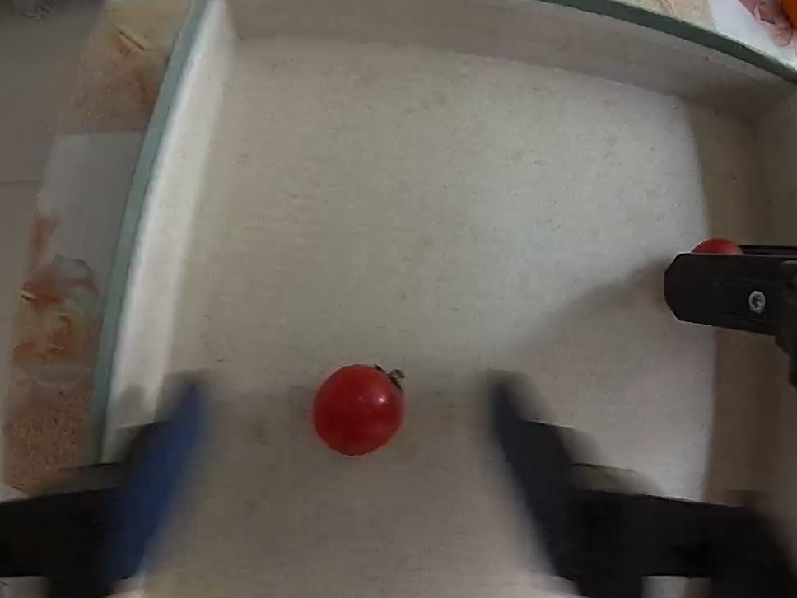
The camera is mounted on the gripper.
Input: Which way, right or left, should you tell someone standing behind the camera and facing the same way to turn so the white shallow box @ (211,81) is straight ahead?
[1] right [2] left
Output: [2]
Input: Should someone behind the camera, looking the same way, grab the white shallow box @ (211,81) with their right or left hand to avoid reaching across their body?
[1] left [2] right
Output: [1]
